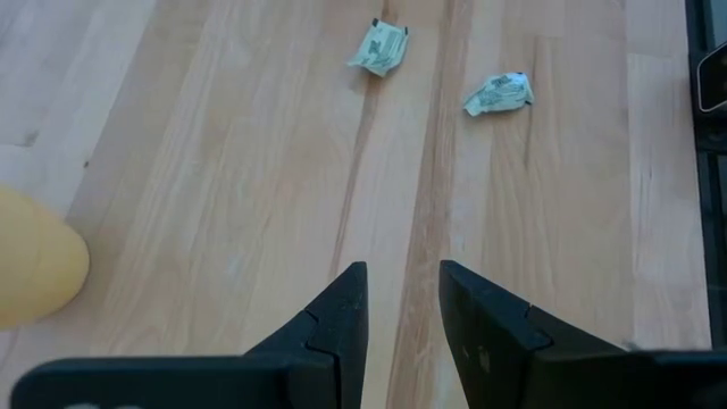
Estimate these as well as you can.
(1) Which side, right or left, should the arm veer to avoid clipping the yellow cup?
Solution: right
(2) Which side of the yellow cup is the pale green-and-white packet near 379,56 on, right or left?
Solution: right
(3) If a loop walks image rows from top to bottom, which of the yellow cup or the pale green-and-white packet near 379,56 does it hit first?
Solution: the pale green-and-white packet
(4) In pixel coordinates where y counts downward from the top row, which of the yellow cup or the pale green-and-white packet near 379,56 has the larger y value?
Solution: the yellow cup
